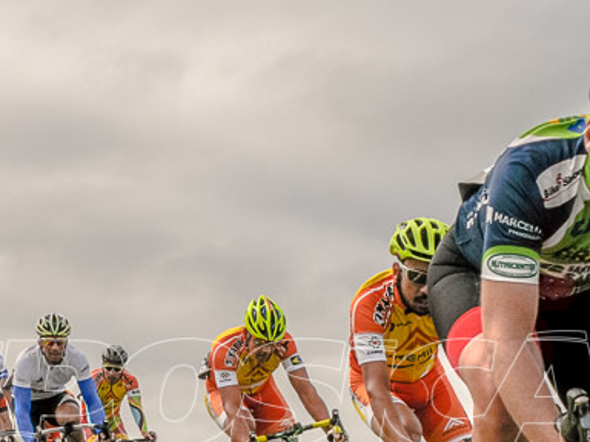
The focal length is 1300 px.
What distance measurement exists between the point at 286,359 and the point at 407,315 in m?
2.44

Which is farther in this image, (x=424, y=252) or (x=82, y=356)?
(x=82, y=356)

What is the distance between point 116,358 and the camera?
51.9 ft

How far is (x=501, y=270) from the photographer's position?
4.04 meters

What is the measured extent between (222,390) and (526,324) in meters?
6.89

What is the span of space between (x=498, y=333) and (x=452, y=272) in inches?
49.4

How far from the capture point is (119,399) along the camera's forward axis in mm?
16111

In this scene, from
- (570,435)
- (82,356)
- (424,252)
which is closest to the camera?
(570,435)

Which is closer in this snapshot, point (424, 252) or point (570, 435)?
point (570, 435)

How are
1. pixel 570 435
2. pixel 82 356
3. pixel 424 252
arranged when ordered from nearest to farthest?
pixel 570 435 → pixel 424 252 → pixel 82 356

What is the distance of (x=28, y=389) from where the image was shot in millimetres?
11713

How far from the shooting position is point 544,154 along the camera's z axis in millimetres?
4200

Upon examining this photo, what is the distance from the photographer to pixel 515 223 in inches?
161

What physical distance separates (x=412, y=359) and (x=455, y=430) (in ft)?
2.00

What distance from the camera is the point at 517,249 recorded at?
4069 millimetres

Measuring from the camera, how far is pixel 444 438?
869cm

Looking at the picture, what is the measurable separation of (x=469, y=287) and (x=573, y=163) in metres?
1.02

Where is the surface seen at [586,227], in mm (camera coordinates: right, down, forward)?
(894, 28, 4203)

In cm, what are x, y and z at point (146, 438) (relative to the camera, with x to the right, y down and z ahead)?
(-141, 208, 1225)

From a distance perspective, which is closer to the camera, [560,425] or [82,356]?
[560,425]

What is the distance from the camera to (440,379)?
869 cm

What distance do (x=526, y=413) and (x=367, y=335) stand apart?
374cm

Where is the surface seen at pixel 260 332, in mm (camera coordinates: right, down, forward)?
(-269, 870, 10153)
